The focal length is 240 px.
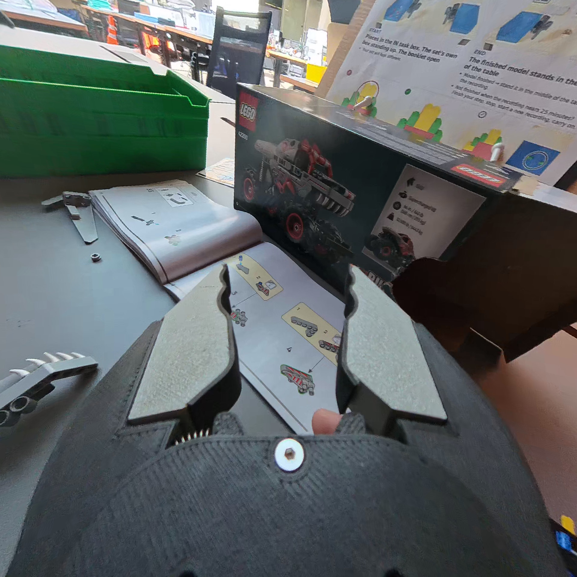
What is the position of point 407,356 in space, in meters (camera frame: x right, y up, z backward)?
(0.038, -0.022, -0.077)

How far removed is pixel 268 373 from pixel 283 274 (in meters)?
0.111

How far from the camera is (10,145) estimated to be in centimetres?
27.8

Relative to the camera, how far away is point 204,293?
10.5cm

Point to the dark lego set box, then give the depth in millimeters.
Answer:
(359, 187), 199 millimeters

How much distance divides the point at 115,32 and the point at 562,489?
696.3 centimetres

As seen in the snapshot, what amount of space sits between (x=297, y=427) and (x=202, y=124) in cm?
42.0

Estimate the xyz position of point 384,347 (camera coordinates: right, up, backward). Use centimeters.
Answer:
(3.2, -2.0, -8.0)

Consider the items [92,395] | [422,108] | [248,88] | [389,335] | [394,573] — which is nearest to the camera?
[394,573]

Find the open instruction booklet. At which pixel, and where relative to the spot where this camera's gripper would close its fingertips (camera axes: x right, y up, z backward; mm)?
(193, 231), offset (-100, 47, -104)

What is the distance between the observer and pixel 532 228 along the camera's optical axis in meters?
0.170

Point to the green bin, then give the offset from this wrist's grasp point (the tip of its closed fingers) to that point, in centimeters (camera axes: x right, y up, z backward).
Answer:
[93, 125], offset (-24.4, 19.1, -15.1)

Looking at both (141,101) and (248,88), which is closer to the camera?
(248,88)

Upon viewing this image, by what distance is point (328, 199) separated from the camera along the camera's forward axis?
224 mm

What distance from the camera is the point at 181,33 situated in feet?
8.902

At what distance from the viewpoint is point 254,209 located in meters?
0.312

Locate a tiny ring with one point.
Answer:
[95, 257]

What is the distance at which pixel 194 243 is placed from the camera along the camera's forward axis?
0.804ft

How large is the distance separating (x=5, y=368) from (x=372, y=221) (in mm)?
280

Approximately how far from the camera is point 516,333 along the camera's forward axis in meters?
0.235

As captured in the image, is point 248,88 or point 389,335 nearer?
point 389,335
